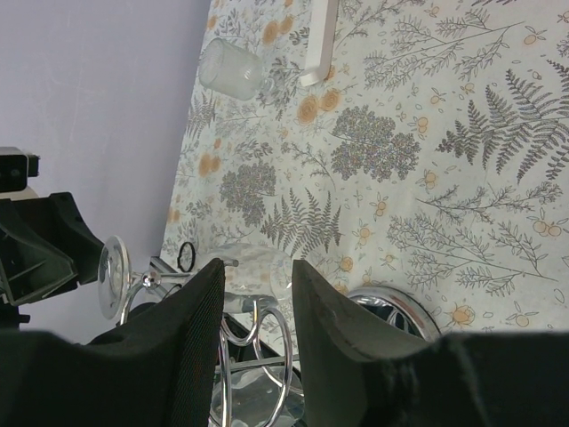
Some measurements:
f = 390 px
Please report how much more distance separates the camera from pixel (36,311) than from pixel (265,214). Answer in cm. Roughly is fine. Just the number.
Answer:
16
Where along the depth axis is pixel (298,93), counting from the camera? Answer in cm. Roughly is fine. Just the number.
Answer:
56
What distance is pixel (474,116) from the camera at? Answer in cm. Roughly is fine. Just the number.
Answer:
37
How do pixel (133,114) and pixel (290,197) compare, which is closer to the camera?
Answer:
pixel (290,197)
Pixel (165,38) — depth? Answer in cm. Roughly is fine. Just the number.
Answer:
80
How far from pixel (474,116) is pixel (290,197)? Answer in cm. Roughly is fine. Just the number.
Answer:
25
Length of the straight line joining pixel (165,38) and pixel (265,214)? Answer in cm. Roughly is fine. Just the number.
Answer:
48
